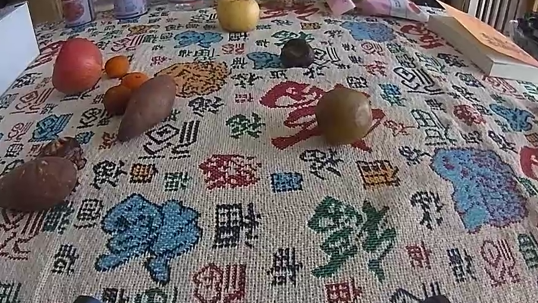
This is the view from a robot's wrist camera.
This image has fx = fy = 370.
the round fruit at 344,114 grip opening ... 47 millimetres
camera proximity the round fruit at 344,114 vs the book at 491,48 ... The round fruit
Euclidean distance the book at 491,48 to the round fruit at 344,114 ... 333 millimetres
